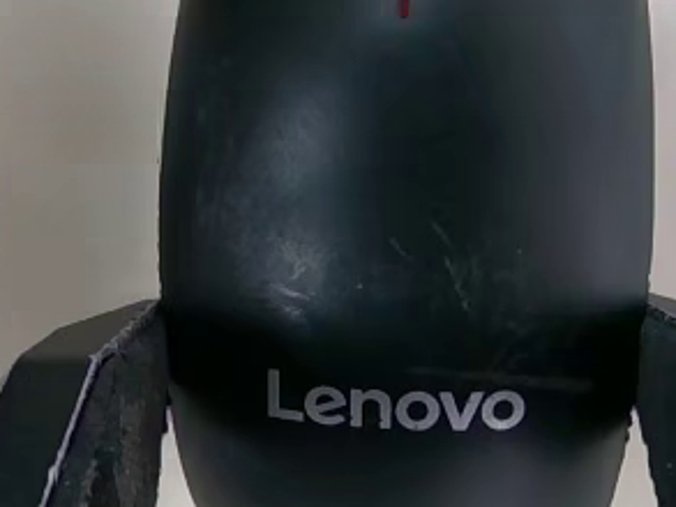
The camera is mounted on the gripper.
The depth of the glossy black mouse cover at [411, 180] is 9.4 cm.
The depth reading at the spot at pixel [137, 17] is 15.4 cm.
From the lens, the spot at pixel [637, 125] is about 10.4 cm away.
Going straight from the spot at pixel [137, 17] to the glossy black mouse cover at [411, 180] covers 8.0 cm.
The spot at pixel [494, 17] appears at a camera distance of 9.8 cm.
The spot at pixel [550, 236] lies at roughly 9.4 cm from the camera.
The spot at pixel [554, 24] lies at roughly 10.0 cm from the camera.
